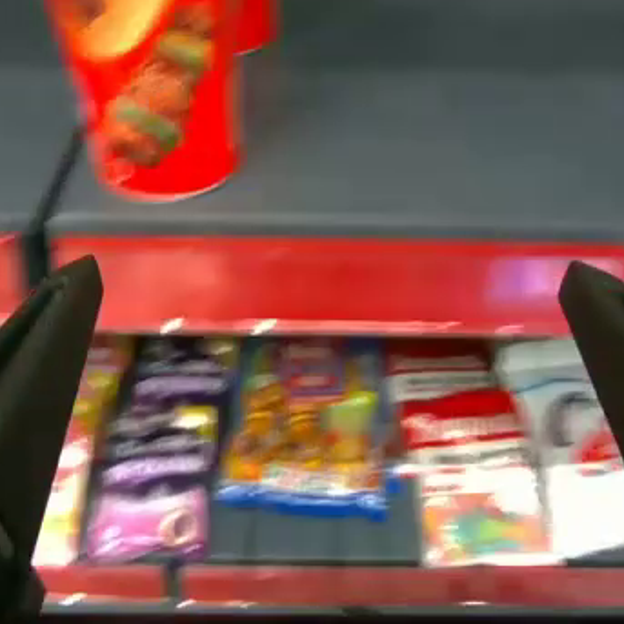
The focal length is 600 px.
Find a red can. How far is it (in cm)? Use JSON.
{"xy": [142, 20], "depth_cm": 20.2}
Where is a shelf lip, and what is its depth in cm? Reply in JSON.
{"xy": [191, 284], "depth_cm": 24.6}
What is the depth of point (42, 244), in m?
0.250
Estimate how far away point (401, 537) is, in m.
0.562
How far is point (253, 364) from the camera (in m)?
0.648
